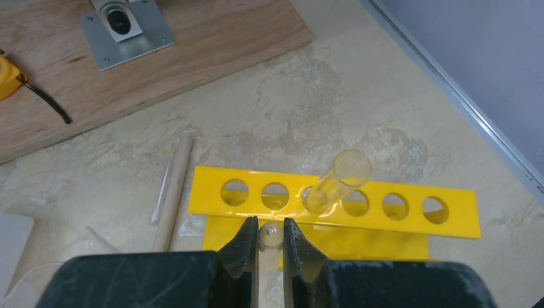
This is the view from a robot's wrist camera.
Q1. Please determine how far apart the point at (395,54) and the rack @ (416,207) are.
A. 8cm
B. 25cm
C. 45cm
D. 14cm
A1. B. 25cm

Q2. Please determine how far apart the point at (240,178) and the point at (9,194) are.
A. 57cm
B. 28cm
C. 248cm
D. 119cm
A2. B. 28cm

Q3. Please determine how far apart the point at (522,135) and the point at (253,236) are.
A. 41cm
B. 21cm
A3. A. 41cm

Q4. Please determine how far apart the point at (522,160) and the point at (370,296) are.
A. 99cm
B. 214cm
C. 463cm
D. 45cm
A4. D. 45cm

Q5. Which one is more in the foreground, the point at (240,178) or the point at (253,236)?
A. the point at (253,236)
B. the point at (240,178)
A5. A. the point at (253,236)

